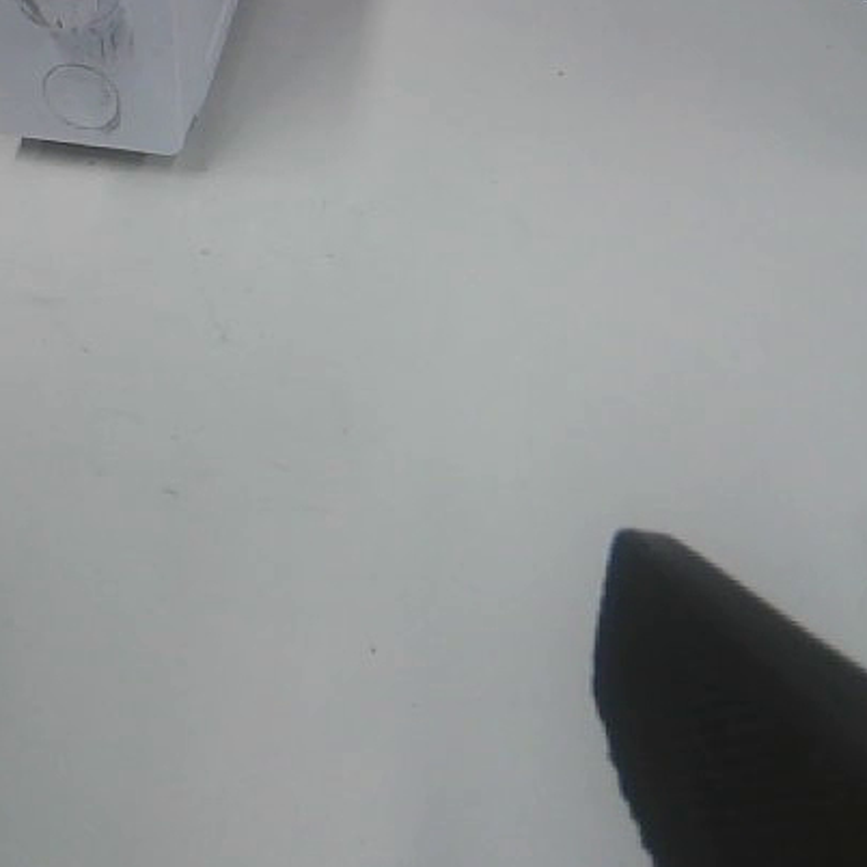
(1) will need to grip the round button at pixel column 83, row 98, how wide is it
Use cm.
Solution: 3.4 cm
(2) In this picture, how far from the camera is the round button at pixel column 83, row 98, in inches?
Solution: 19.7 in
